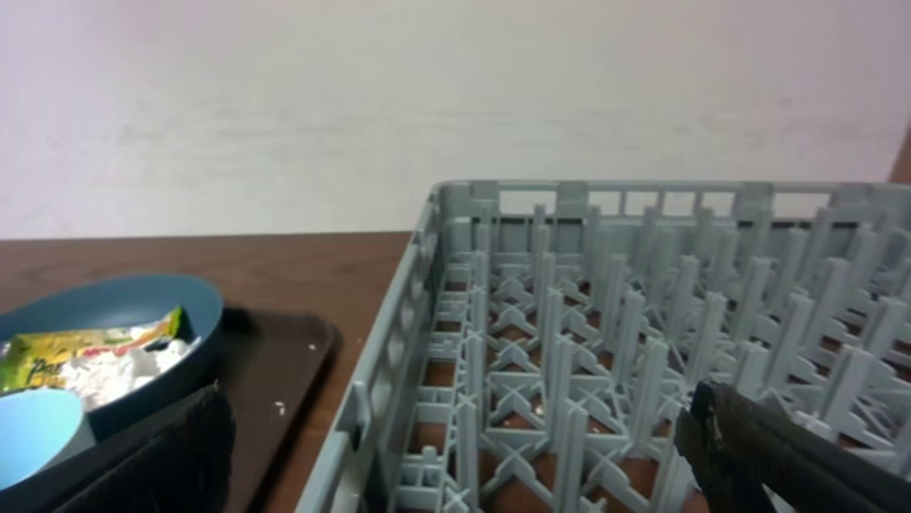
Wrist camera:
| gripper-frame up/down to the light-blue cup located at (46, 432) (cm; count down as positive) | 11 |
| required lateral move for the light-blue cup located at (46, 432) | left |
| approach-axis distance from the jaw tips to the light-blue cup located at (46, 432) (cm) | 11 |
